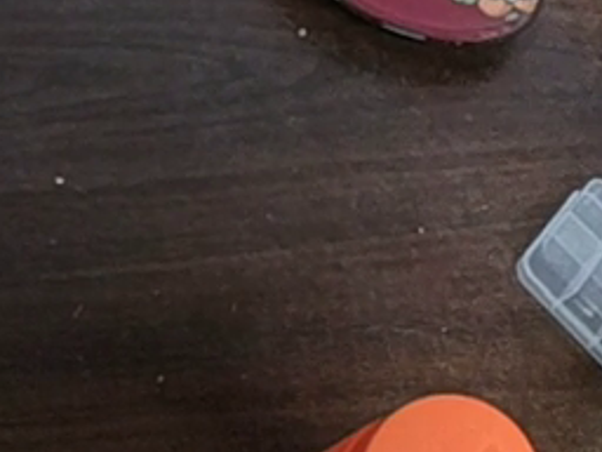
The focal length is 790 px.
Using depth, how far is the surface at (506, 158) from the dark brown wooden table located at (8, 262)? Reply in plain English.
Taking depth into account, the surface at (506, 158) and the dark brown wooden table located at (8, 262) are 236 mm apart.
Which of the surface at (516, 45) and the dark brown wooden table located at (8, 262) is the camera farther from? Reply in plain English.
Given the surface at (516, 45) and the dark brown wooden table located at (8, 262), the farther one from the lens is the surface at (516, 45).
What is the direct line distance between the surface at (342, 170) and the surface at (516, 45)? Reply in plain English.
The straight-line distance between the surface at (342, 170) and the surface at (516, 45) is 144 mm.
The surface at (398, 241) is how far from the camera? Reply in plain English.
The scene depth at the surface at (398, 241) is 341 mm.
What is the distance between the surface at (469, 217) and the surface at (135, 114), measured point to point? Reply in plain English.
Taking depth into account, the surface at (469, 217) and the surface at (135, 114) are 157 mm apart.
Estimate how far from the lens the surface at (506, 158) is. Reply in plain English.
The z-distance from the camera to the surface at (506, 158) is 380 mm.
how far away is the surface at (469, 217) from the camera in this shot
Reply in plain English.
The estimated depth of the surface at (469, 217) from the camera is 358 mm.
